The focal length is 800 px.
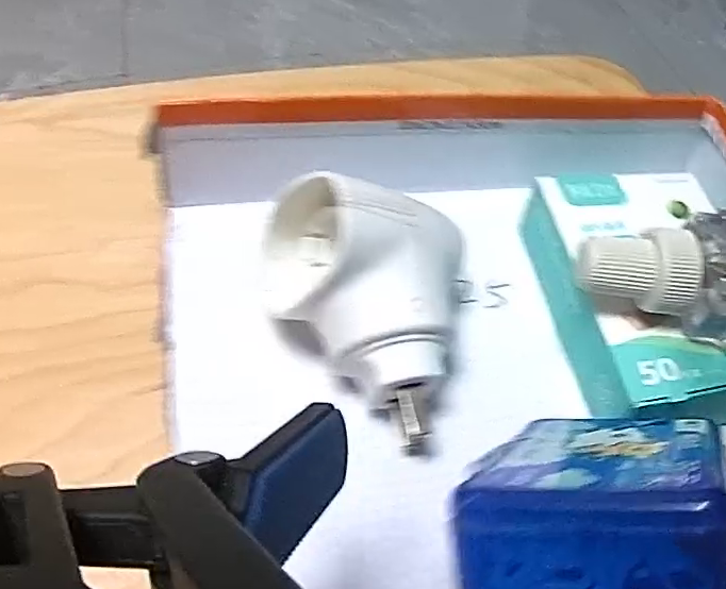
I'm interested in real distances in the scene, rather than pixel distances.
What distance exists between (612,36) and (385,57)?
1.219 ft

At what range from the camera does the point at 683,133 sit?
0.296 m

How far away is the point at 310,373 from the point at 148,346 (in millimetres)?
56

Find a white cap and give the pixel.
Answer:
[631,271]

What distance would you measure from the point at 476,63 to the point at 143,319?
21.8cm

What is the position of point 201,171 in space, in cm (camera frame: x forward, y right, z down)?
(28.6, -6.0, -4.3)

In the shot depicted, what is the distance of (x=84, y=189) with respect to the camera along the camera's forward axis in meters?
0.302

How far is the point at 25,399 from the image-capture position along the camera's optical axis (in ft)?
0.799

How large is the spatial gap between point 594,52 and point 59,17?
78.9 cm

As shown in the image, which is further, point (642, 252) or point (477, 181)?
point (477, 181)

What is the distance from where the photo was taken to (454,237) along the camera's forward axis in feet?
0.812

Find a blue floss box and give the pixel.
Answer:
(595, 540)

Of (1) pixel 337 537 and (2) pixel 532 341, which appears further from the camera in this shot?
(2) pixel 532 341

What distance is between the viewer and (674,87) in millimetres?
1062

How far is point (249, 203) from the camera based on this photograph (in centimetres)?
29.8

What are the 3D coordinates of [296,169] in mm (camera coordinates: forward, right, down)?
(286, -25, -44)

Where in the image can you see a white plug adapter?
(366, 274)

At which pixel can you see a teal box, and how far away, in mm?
(638,365), 230 mm

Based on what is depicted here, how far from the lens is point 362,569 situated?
0.216 metres

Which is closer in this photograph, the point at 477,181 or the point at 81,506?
the point at 81,506

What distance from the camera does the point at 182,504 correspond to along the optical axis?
0.094 m
